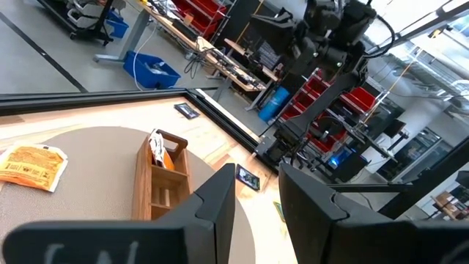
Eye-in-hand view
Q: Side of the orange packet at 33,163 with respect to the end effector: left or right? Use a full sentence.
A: Relative to my fingers, the orange packet at 33,163 is on my left.
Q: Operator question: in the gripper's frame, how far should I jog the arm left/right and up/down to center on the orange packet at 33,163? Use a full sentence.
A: Aligning the claw with the orange packet at 33,163 in the gripper's own frame takes 267 mm left and 81 mm down.
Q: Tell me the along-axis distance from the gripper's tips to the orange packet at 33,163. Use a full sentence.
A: Along where the gripper points, the separation between its tips and the orange packet at 33,163 is 168 mm.
